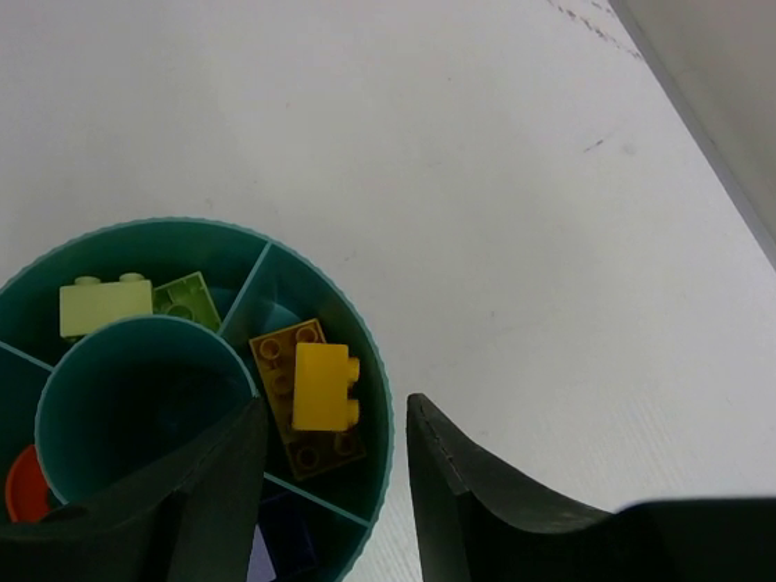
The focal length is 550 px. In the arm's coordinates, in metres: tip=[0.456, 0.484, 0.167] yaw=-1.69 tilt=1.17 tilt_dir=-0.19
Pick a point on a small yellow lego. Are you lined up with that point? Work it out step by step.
Small yellow lego: pixel (326, 374)
Spot straight below the gripper: (322, 430)
Gap right in the image: about 0.002 m
Gap up in the image: about 0.019 m
Image right, in the arm's axes = (cos(yaw), sin(yaw)) = (cos(-1.69), sin(-1.69)) = (-0.119, -0.993)
Image up, in the arm's axes = (-sin(yaw), cos(yaw)) = (0.993, -0.119)
Move = gap right * image right + gap up * image up = 0.002 * (-0.119, -0.993) + 0.019 * (0.993, -0.119) = (0.019, -0.004) m
New position = tip + move = (0.456, 0.484) + (0.019, -0.004) = (0.475, 0.480) m
Length of the move = sqrt(0.019^2 + (-0.004)^2) = 0.019 m
Lined up (within 0.02 m)? 0.019 < 0.02, so yes
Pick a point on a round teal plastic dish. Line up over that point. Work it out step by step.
Round teal plastic dish: pixel (264, 288)
Spot straight below the gripper: (322, 430)
Gap right in the image: about -0.022 m
Gap up in the image: about 0.055 m
Image right, in the arm's axes = (cos(yaw), sin(yaw)) = (cos(-1.69), sin(-1.69)) = (-0.119, -0.993)
Image up, in the arm's axes = (-sin(yaw), cos(yaw)) = (0.993, -0.119)
Move = gap right * image right + gap up * image up = -0.022 * (-0.119, -0.993) + 0.055 * (0.993, -0.119) = (0.057, 0.015) m
New position = tip + move = (0.456, 0.484) + (0.057, 0.015) = (0.513, 0.499) m
Length of the move = sqrt(0.057^2 + 0.015^2) = 0.059 m
Lined up before moving (within 0.02 m)? 0.059 >= 0.02, so no
